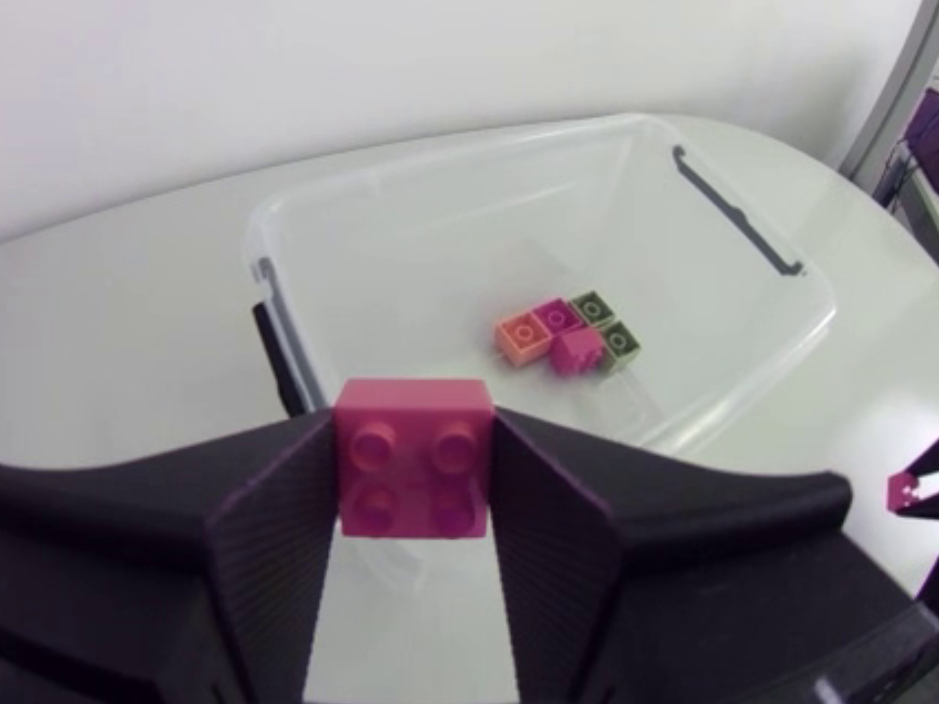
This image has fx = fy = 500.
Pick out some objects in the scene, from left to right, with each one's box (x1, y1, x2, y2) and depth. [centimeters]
clear plastic bin: [246, 115, 835, 453]; 29.7 cm
green toy brick: [568, 291, 615, 329]; 39.2 cm
green toy brick: [599, 322, 642, 373]; 37.1 cm

